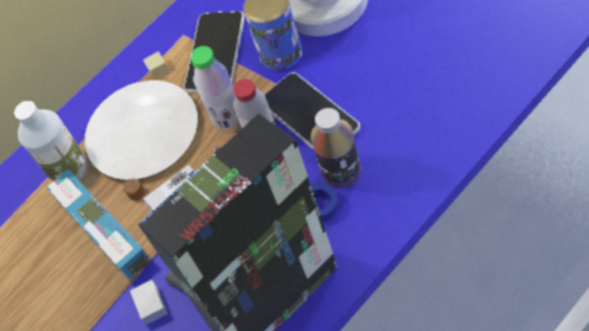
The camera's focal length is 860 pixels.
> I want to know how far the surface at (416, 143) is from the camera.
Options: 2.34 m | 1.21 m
1.21 m
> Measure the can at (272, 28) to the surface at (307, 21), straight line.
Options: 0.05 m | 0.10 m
0.10 m
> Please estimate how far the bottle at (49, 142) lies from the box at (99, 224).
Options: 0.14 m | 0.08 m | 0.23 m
0.14 m
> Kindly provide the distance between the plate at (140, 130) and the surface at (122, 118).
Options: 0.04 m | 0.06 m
0.04 m
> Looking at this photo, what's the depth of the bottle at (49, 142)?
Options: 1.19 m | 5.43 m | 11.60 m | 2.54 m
1.19 m
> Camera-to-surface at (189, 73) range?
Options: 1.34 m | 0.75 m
1.34 m
